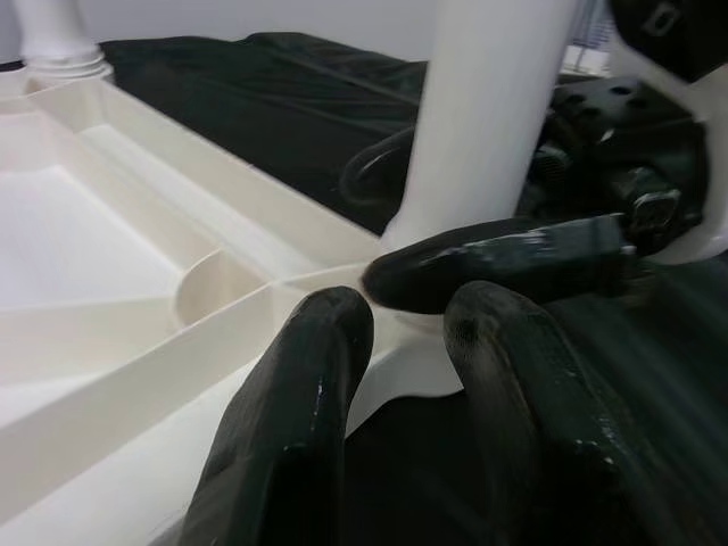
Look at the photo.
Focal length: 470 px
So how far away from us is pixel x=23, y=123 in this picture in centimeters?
Approx. 30.0 cm.
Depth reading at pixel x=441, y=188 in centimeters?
Approx. 13.0 cm.
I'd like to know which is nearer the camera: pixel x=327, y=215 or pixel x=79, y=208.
Pixel x=327, y=215.
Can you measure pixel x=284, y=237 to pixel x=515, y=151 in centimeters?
Approx. 13.2 cm.
